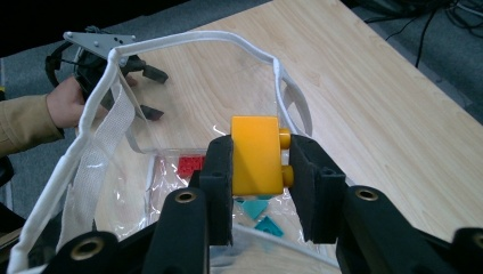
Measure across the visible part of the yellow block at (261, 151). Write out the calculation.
Physical size ≈ 3.4 cm
Endpoints: (261, 116), (262, 196)
Size in the image = √((262 − 261)² + (196 − 116)²) = 80 px
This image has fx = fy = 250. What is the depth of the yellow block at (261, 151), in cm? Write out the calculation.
Depth = focal length × physical size ÷ size in the image = 250 × 3.4 ÷ 80 = 10.6 cm
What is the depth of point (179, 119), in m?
0.421
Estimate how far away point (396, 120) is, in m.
0.408
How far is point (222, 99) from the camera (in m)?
0.436
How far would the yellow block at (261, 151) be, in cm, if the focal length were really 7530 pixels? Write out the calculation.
Depth = focal length × physical size ÷ size in the image = 7530 × 3.4 ÷ 80 = 320.0 cm
